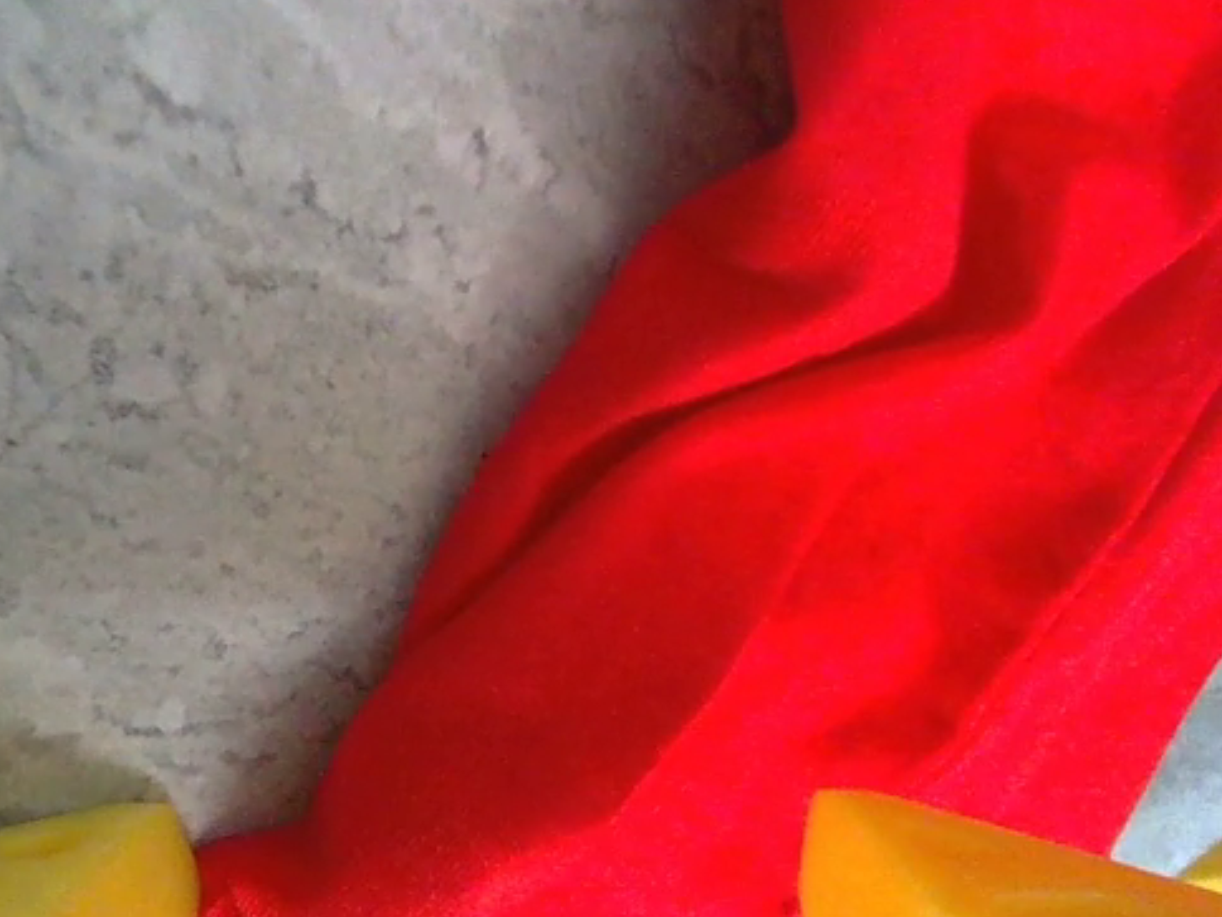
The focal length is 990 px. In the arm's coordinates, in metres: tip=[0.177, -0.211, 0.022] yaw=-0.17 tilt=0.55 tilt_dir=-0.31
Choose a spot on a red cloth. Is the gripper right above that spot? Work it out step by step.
Red cloth: at (882, 491)
Spot straight below the gripper: (485, 846)
Offset right in the image ≈ 0.052 m
Offset up in the image ≈ 0.021 m
Image right, in the arm's axes = (cos(yaw), sin(yaw)) = (cos(-0.17), sin(-0.17)) = (0.986, -0.169)
Image up, in the arm's axes = (-sin(yaw), cos(yaw)) = (0.169, 0.986)
Move = offset right × image right + offset up × image up = 0.052 × (0.986, -0.169) + 0.021 × (0.169, 0.986) = (0.055, 0.012) m
Goal = tip + move = (0.177, -0.211) + (0.055, 0.012) = (0.232, -0.199) m
Distance to move = √(0.055² + 0.012²) = 0.056 m
Lined up (within 0.02 m)? 0.056 ≥ 0.02, so no
